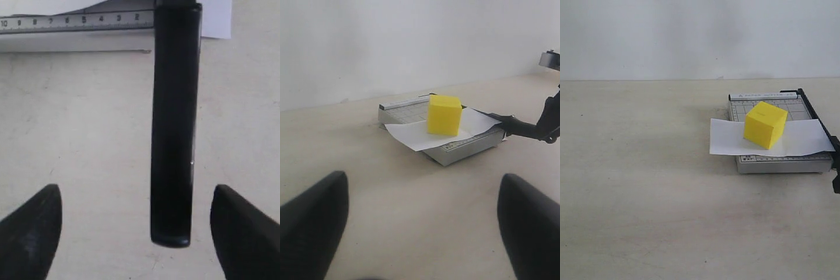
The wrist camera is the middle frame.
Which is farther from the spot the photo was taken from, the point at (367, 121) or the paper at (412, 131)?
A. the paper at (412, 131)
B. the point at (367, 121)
B
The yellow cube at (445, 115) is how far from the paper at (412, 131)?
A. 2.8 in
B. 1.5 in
A
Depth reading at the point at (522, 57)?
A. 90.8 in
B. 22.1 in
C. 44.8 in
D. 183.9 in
C
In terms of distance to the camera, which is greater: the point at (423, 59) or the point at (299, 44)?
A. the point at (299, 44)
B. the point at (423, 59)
B
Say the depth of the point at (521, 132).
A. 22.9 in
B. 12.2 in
A
